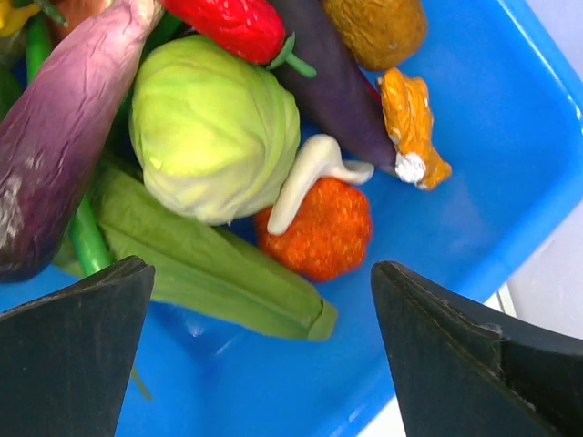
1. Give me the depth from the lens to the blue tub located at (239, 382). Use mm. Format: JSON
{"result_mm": 255}
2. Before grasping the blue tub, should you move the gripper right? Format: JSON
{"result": false}
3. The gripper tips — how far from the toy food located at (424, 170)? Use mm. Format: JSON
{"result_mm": 159}
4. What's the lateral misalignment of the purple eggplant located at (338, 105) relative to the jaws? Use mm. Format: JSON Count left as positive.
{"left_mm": -45}
